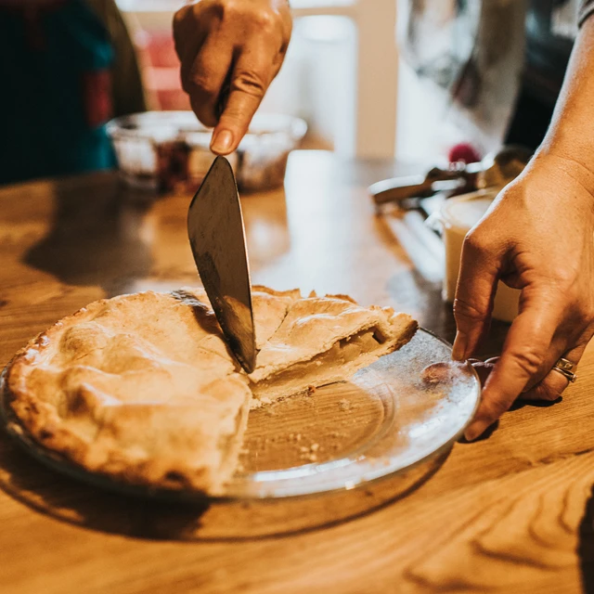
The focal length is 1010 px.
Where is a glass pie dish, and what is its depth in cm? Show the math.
Pixel: (190, 152)
Opposite edges: (114, 148), (296, 147)
Apparent span = sqrt((296 - 114)^2 + (148 - 147)^2) = 182 px
True span: about 18.7 cm
Distance = focal length * true span / apparent span = 1010 * 18.7 / 182 = 103.8 cm
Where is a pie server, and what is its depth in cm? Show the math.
Pixel: (225, 257)
Opposite edges: (215, 159), (249, 372)
Apparent span = sqrt((249 - 215)^2 + (372 - 159)^2) = 216 px
True span: about 13.5 cm
Distance = focal length * true span / apparent span = 1010 * 13.5 / 216 = 63.1 cm
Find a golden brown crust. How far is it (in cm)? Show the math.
Pixel: (174, 378)
Opposite edges: (16, 414), (414, 322)
Apparent span = sqrt((414 - 16)^2 + (414 - 322)^2) = 408 px
True span: about 23.1 cm
Distance = focal length * true span / apparent span = 1010 * 23.1 / 408 = 57.2 cm
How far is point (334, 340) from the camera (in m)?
0.635
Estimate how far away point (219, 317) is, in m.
0.644
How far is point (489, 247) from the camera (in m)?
0.592
